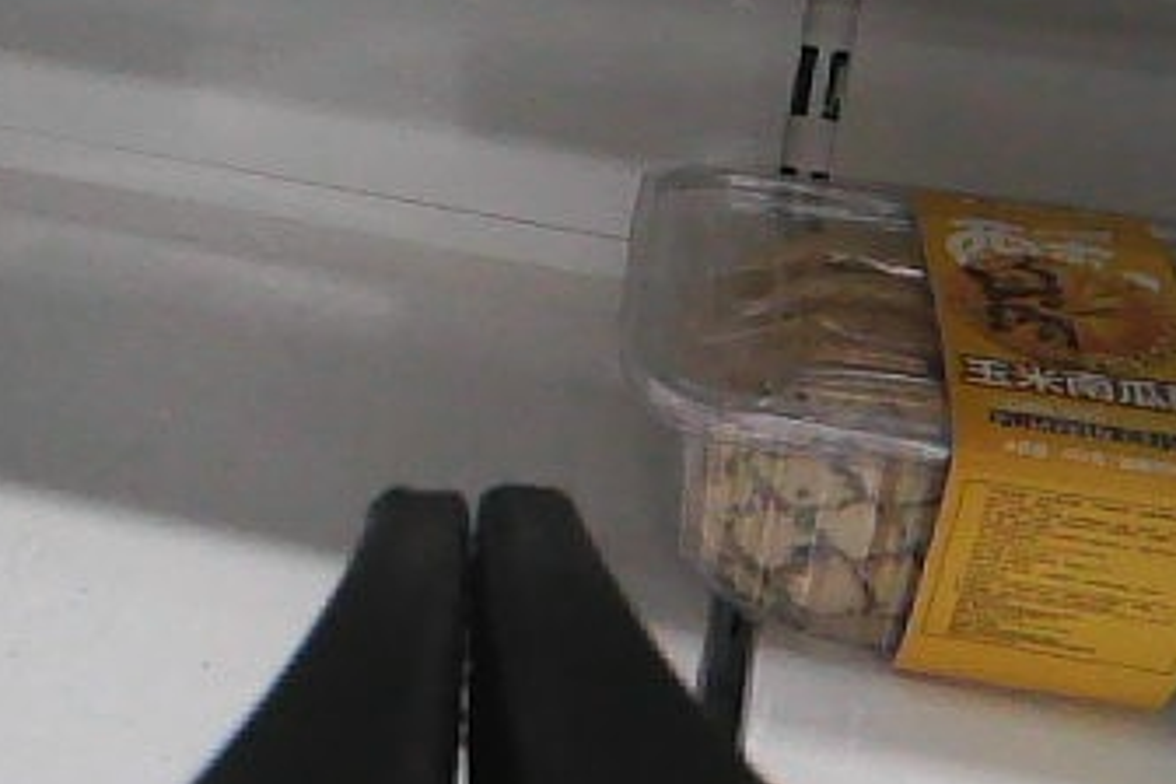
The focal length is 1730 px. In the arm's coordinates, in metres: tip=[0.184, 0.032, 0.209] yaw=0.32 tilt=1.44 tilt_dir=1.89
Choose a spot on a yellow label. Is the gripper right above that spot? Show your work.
Yellow label: pixel (1104, 481)
Where the gripper would land: below the image
Offset right in the image ≈ 0.169 m
Offset up in the image ≈ 0.254 m
Image right, in the arm's axes = (cos(yaw), sin(yaw)) = (cos(0.32), sin(0.32)) = (0.949, 0.315)
Image up, in the arm's axes = (-sin(yaw), cos(yaw)) = (-0.315, 0.949)
Move = offset right × image right + offset up × image up = 0.169 × (0.949, 0.315) + 0.254 × (-0.315, 0.949) = (0.080, 0.294) m
New position = tip + move = (0.184, 0.032) + (0.080, 0.294) = (0.264, 0.326) m
Length of the move = √(0.080² + 0.294²) = 0.305 m
Lined up (within 0.02 m)? 0.305 ≥ 0.02, so no
